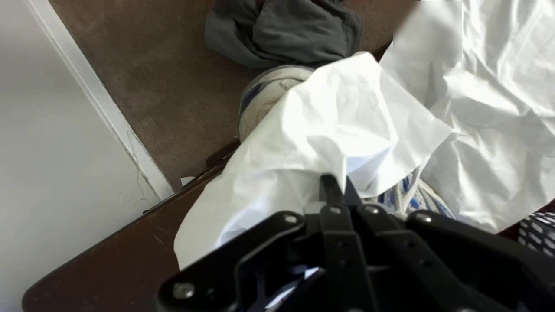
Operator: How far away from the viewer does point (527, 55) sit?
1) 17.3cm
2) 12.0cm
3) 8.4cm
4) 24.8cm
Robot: 4)
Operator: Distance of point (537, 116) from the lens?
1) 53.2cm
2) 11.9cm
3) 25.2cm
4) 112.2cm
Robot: 3)
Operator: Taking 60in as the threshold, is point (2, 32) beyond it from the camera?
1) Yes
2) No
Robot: 2)
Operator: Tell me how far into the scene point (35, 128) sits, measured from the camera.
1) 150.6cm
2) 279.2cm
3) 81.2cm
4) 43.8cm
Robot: 3)
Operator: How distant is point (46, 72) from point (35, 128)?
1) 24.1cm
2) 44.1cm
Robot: 1)
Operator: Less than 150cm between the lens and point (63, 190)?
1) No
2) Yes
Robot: 2)
